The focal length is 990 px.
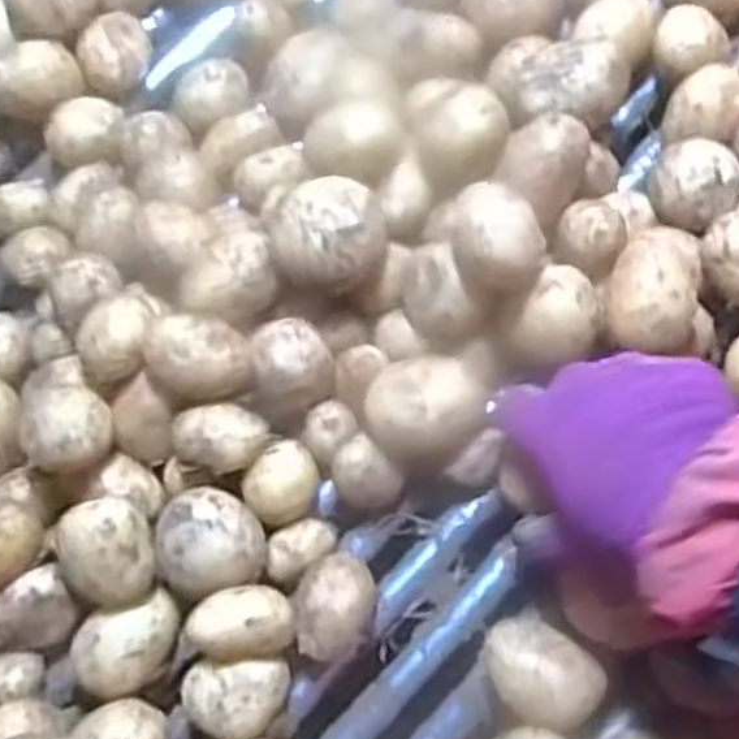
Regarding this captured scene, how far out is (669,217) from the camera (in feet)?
1.64

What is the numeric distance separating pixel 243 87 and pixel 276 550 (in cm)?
26.2

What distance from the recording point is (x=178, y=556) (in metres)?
0.47

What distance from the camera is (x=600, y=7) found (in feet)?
1.73

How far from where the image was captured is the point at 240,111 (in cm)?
56.9

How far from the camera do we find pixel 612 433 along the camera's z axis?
1.313 feet

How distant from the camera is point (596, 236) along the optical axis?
469 mm

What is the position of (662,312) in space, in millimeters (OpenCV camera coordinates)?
(135, -26, 439)

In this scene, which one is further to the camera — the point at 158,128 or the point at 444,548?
the point at 158,128

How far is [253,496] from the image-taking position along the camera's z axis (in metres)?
0.49

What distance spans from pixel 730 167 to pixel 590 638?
0.810 ft

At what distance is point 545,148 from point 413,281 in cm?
9.2

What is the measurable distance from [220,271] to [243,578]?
14.7 cm

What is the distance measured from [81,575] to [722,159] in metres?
0.37

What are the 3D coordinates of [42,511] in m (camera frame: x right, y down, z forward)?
(-0.157, 0.070, 0.512)

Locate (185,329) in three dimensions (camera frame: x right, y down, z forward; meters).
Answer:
(-0.083, -0.019, 0.478)

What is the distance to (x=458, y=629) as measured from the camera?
0.49 metres

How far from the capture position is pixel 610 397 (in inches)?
15.96

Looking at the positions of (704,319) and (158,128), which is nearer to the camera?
(704,319)

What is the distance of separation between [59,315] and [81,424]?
0.08 meters
